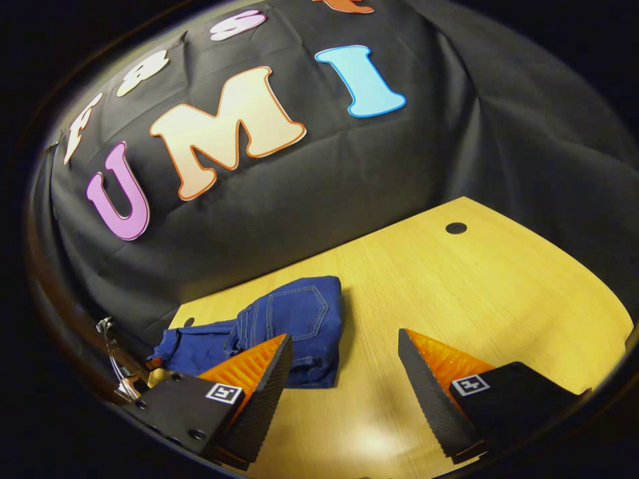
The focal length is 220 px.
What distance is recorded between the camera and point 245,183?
0.489 metres

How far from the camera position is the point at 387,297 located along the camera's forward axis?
38.9 cm

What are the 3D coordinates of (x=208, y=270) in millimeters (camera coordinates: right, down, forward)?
(-338, 102, 581)

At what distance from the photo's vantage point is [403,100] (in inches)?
17.08

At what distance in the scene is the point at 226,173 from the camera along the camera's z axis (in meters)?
0.470

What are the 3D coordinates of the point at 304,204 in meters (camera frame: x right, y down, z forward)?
(-0.039, -0.100, 0.538)

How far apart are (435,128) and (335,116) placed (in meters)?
0.305

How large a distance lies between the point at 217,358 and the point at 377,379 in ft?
1.076

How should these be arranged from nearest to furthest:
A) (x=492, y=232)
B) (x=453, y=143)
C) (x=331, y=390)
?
(x=331, y=390) < (x=492, y=232) < (x=453, y=143)

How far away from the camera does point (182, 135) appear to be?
0.398 metres

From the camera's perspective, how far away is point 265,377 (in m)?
0.088

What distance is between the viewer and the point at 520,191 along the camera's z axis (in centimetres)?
55.6

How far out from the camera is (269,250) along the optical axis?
1.922 ft

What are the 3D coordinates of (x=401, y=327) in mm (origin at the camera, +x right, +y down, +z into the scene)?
(135, 169, 313)

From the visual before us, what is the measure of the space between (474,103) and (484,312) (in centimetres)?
77.2

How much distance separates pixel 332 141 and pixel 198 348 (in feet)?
2.192

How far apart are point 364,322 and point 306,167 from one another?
41.0cm

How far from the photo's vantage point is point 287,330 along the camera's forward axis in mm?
334

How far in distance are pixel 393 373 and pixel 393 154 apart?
0.559 m

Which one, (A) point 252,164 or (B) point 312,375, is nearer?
(B) point 312,375

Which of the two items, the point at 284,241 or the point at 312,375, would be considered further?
the point at 284,241

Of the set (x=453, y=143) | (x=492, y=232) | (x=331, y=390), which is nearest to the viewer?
(x=331, y=390)

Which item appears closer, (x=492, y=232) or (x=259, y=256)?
(x=492, y=232)
